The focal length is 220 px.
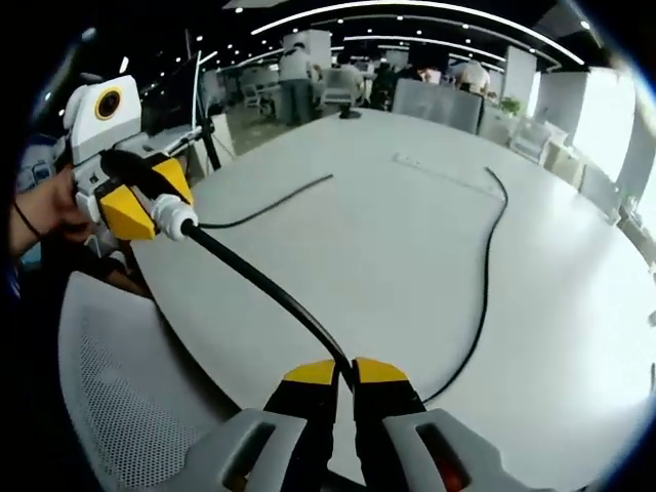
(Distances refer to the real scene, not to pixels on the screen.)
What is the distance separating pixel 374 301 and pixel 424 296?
0.065 meters

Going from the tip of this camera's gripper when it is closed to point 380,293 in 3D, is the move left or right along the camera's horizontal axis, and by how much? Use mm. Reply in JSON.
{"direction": "right", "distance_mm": 49}

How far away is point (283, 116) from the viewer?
2863mm

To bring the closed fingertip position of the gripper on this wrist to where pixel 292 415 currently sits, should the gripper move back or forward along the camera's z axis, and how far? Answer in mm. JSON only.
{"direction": "back", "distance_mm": 70}

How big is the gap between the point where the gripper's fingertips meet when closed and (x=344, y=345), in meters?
0.099

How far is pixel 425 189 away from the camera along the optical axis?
16.23 inches

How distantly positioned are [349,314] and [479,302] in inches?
6.84

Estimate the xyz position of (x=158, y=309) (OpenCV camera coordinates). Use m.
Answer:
(-0.291, 0.088, 0.255)

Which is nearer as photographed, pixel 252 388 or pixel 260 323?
pixel 252 388

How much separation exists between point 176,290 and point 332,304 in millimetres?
247

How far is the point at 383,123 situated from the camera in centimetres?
75.9

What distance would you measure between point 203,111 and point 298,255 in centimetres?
63.0

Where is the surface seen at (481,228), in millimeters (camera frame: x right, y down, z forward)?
(261, -49, 330)

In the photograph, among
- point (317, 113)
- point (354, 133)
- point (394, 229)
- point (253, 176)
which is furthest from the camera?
point (317, 113)

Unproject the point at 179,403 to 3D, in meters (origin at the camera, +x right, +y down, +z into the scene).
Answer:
(-0.181, 0.170, 0.153)

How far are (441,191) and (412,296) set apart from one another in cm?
27.3

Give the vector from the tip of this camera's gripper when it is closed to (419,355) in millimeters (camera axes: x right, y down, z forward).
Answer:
(84, 46, 78)

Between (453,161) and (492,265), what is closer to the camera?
(492,265)

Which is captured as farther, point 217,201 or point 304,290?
point 217,201

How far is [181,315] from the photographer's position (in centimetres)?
24.1

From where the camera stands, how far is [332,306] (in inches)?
9.85

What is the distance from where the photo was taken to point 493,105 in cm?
183.4

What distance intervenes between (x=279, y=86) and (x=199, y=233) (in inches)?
140.33

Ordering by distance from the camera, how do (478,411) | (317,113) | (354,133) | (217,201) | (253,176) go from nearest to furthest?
(478,411), (217,201), (253,176), (354,133), (317,113)

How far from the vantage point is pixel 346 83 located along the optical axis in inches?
85.74

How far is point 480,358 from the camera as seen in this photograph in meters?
0.190

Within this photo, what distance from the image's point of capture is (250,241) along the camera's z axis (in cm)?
33.0
